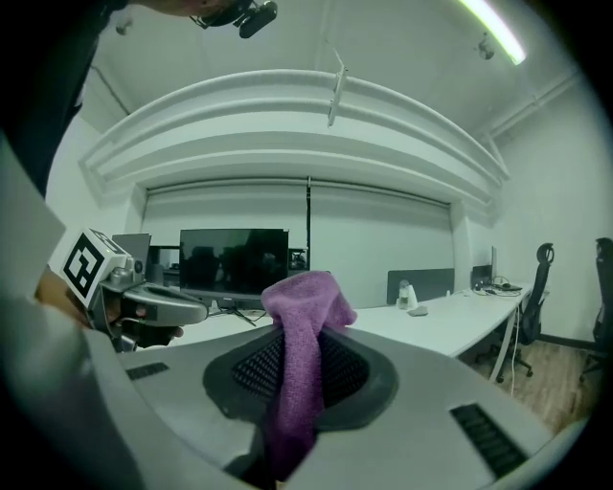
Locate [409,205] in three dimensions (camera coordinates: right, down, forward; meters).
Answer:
(1.059, -0.458, 1.279)

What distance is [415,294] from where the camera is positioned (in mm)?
872

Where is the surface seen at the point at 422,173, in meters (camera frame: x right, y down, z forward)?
(1.199, -0.785, 1.159)

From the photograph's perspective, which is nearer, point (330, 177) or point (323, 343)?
point (323, 343)

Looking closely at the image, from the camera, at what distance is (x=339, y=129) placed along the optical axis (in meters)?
0.942

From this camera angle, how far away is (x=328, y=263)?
45.19 inches

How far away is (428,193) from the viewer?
1256 millimetres

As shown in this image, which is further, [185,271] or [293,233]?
[293,233]

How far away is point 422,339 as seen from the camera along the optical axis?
0.422 m

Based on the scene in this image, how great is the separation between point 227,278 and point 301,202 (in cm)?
82.6

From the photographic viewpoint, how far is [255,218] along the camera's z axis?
3.690 ft

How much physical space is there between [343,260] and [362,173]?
752 mm

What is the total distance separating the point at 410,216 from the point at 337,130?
105.9 centimetres

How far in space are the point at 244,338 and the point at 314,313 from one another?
0.160ft

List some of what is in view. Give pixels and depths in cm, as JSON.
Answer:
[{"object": "cloth", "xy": [305, 326], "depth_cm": 9.1}]

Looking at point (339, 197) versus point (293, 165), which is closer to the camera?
point (293, 165)

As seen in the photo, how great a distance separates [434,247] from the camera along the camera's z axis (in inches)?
49.84

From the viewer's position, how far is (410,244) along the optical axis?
4.049 ft
